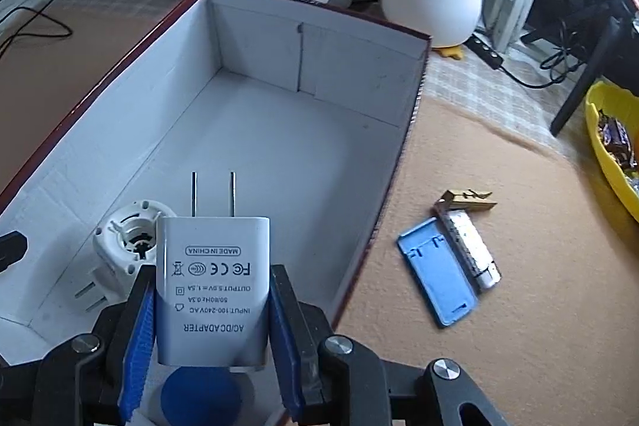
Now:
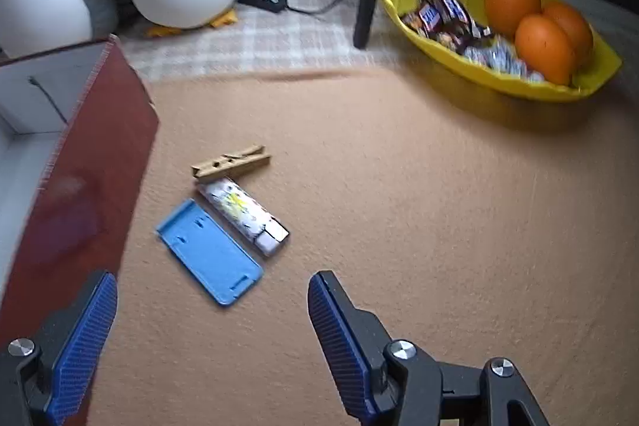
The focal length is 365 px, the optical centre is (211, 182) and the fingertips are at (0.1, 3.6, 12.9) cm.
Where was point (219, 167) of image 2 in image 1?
[466, 198]
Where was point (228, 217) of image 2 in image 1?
[460, 246]
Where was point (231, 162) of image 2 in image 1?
[474, 198]
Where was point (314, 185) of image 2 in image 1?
[518, 242]
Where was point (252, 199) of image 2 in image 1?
[480, 237]
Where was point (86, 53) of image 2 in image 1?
[384, 33]
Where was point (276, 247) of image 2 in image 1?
[490, 286]
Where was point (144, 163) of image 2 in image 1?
[396, 165]
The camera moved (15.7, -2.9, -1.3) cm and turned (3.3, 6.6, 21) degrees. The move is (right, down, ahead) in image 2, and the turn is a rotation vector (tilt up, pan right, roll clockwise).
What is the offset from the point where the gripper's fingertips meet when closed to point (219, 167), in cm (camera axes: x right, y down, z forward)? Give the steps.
Match in image 1: (466, 198)
Lens distortion: too large to triangulate
Depth by eye ≈ 26.4 cm
Right of the camera = (x − centre x) × depth ÷ focal length = (219 − 211) × 26.4 ÷ 365 = 0.6 cm
Down from the camera = (y − centre y) × depth ÷ focal length = (167 − 182) × 26.4 ÷ 365 = -1.1 cm
Offset = (right, down, depth) − fingertips = (0.6, -1.1, 26.4) − (0.1, 3.6, 12.9) = (0.5, -4.7, 13.5) cm
Is that point where the fingertips would close? no
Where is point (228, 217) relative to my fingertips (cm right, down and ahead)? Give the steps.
Match in image 1: (460, 246)
Lens distortion: too large to triangulate
Depth by eye ≈ 25.7 cm
Right of the camera = (x − centre x) × depth ÷ focal length = (228 − 211) × 25.7 ÷ 365 = 1.2 cm
Down from the camera = (y − centre y) × depth ÷ focal length = (217 − 182) × 25.7 ÷ 365 = 2.5 cm
Offset = (right, down, depth) − fingertips = (1.2, 2.5, 25.7) − (0.1, 3.6, 12.9) = (1.1, -1.1, 12.8) cm
Is that point where the fingertips would close? no
